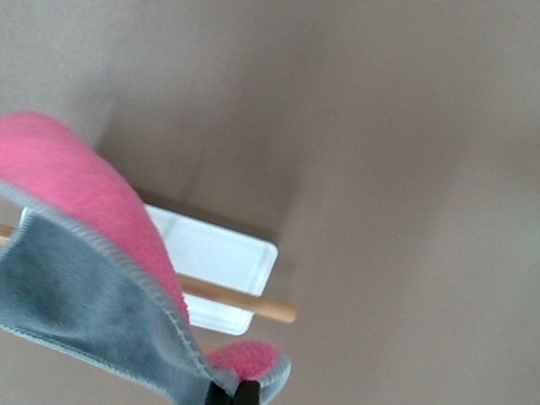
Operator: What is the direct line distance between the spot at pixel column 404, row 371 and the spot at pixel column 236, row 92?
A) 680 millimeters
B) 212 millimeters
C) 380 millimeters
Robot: C
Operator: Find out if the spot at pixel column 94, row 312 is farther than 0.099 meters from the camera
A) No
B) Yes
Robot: B
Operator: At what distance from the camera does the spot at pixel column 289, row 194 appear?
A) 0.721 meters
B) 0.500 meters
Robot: B
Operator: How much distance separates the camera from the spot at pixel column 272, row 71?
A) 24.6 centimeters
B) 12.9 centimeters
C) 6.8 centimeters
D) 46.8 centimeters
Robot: D
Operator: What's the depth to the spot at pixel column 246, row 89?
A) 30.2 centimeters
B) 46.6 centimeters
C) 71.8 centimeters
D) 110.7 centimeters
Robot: B
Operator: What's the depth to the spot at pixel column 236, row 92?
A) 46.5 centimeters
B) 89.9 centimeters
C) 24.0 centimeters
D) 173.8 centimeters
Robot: A
